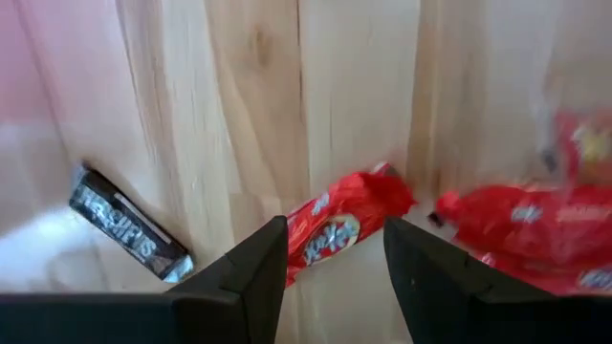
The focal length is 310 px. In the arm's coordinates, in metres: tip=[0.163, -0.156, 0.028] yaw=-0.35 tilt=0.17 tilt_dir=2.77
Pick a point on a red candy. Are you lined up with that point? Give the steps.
Red candy: pixel (344, 225)
Spot straight below the gripper: (342, 201)
Gap right in the picture ~ 0.001 m
Gap up in the picture ~ -0.011 m
Picture right, in the arm's axes = (cos(yaw), sin(yaw)) = (cos(-0.35), sin(-0.35)) = (0.939, -0.343)
Picture up, in the arm's axes = (-sin(yaw), cos(yaw)) = (0.343, 0.939)
Move = gap right * picture right + gap up * picture up = 0.001 * (0.939, -0.343) + (-0.011) * (0.343, 0.939) = (-0.003, -0.011) m
New position = tip + move = (0.163, -0.156) + (-0.003, -0.011) = (0.160, -0.167) m
Length of the move = sqrt((-0.003)**2 + (-0.011)**2) = 0.011 m
Lined up (within 0.02 m)? 0.011 < 0.02, so yes
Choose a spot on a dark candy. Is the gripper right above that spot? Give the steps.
Dark candy: pixel (129, 225)
Spot straight below the gripper: (342, 201)
Gap right in the picture ~ -0.119 m
Gap up in the picture ~ -0.030 m
Picture right, in the arm's axes = (cos(yaw), sin(yaw)) = (cos(-0.35), sin(-0.35)) = (0.939, -0.343)
Picture up, in the arm's axes = (-sin(yaw), cos(yaw)) = (0.343, 0.939)
Move = gap right * picture right + gap up * picture up = -0.119 * (0.939, -0.343) + (-0.030) * (0.343, 0.939) = (-0.122, 0.013) m
New position = tip + move = (0.163, -0.156) + (-0.122, 0.013) = (0.041, -0.143) m
Length of the move = sqrt((-0.122)**2 + 0.013**2) = 0.123 m
Lined up (within 0.02 m)? 0.123 >= 0.02, so no
